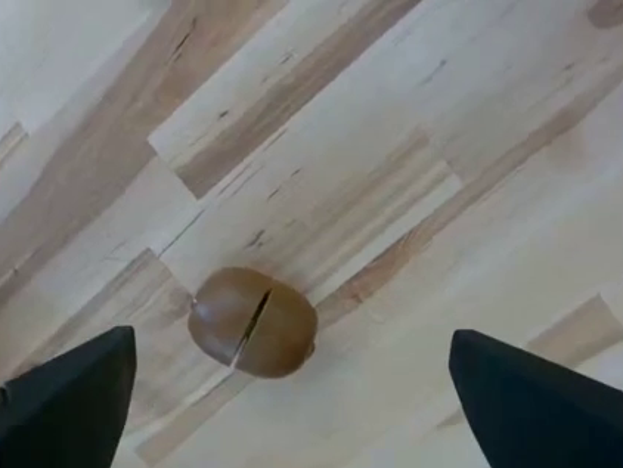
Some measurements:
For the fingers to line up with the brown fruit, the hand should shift 8 mm left.
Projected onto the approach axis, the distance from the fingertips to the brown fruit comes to 117 mm.
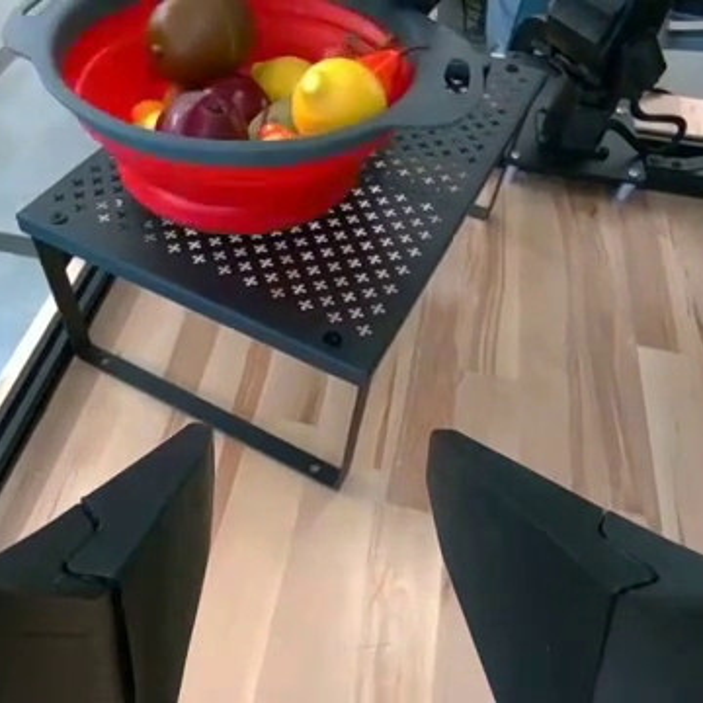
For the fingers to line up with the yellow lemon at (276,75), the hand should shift 7 mm left.
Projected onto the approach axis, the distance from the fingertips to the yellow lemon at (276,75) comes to 307 mm.
